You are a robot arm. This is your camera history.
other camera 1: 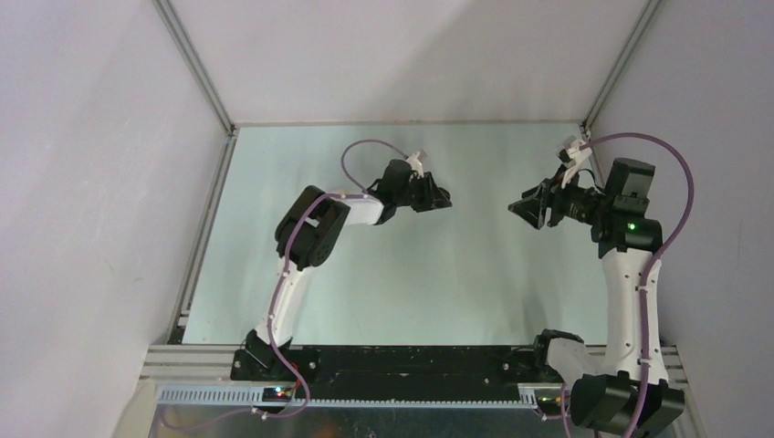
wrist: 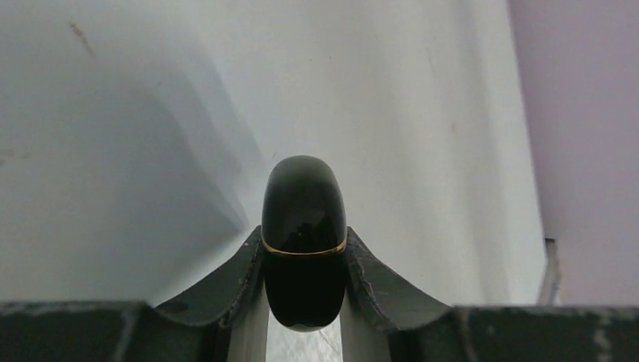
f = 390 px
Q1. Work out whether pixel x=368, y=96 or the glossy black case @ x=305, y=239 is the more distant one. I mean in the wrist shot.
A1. pixel x=368, y=96

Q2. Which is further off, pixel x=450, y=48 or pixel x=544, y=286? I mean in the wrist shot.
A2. pixel x=544, y=286

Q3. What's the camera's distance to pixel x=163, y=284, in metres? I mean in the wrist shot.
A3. 0.125 meters

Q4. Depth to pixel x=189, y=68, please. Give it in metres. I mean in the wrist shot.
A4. 0.134 meters

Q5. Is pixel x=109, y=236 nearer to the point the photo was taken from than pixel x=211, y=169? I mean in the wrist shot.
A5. yes

